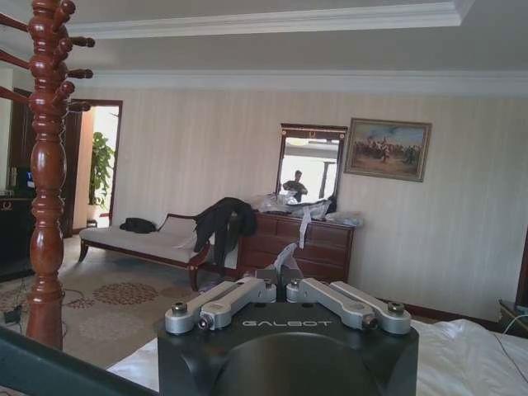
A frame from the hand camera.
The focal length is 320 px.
width (the framed painting near (385, 148)) = 0.82 m.
dist the framed painting near (385, 148) to the dark dresser near (17, 220) = 3.80 m.
